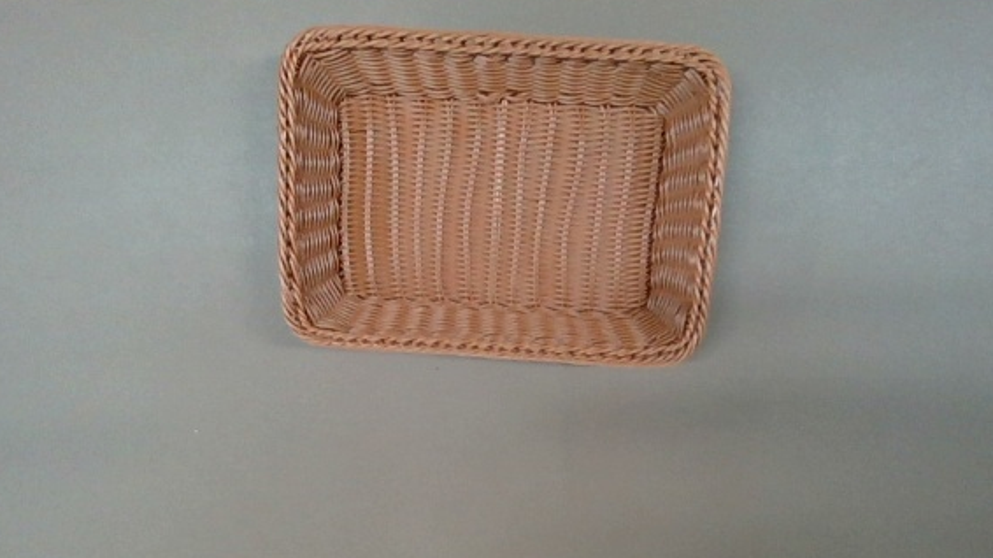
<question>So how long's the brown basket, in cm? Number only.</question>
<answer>34.4</answer>
